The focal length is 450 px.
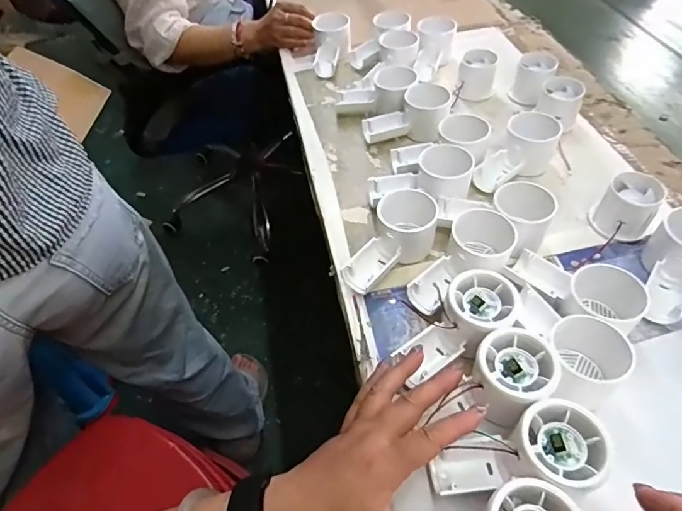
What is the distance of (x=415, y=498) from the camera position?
328 mm

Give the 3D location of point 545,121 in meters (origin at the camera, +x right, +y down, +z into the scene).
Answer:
(0.234, -0.153, 0.517)

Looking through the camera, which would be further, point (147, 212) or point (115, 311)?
point (147, 212)

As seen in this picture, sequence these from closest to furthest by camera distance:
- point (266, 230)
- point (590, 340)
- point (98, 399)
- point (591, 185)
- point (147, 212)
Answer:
1. point (590, 340)
2. point (591, 185)
3. point (98, 399)
4. point (266, 230)
5. point (147, 212)

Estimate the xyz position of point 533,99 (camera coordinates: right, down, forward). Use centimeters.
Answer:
(26.2, -21.3, 61.4)

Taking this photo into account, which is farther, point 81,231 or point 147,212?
point 147,212

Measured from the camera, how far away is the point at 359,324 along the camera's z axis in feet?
1.40

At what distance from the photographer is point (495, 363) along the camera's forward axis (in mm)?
345

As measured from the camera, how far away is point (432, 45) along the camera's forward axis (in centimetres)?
69.2

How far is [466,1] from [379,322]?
0.72 metres

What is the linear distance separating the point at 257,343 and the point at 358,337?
884 millimetres

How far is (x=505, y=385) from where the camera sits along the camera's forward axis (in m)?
0.33

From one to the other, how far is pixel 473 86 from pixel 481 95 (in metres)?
0.02

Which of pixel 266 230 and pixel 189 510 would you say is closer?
pixel 189 510

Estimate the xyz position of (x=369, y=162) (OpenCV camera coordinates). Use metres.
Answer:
(0.036, -0.120, 0.578)

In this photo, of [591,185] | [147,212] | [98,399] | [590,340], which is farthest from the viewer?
[147,212]

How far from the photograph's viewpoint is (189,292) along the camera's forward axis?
1.34 m

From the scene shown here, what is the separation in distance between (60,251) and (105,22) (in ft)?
1.96

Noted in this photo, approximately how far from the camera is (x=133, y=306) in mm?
650

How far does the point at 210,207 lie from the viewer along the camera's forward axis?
149.9 cm

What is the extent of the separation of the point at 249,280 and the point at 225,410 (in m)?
0.54

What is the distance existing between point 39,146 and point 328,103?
0.37 m

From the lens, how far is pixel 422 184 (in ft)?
1.65
